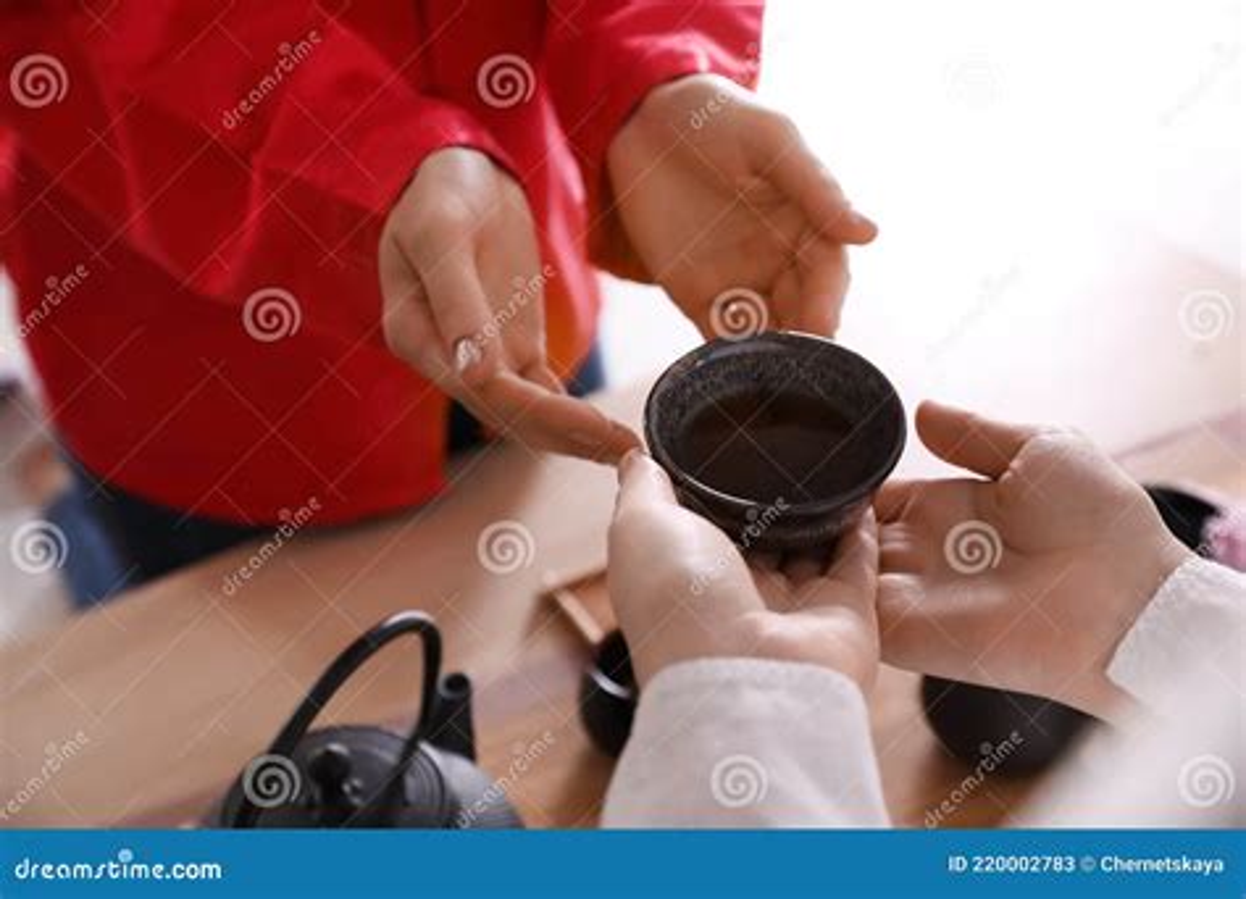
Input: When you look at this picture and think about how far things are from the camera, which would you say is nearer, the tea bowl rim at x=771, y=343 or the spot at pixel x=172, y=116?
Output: I'd say the tea bowl rim at x=771, y=343.
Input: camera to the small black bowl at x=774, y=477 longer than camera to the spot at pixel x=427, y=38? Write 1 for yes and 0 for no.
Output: 0
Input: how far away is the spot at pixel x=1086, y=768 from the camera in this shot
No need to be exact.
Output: The depth is 74 cm.
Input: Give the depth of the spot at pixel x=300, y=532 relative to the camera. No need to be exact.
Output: About 87 cm from the camera.
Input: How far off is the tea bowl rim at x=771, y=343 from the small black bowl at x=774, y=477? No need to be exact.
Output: Approximately 5 cm.
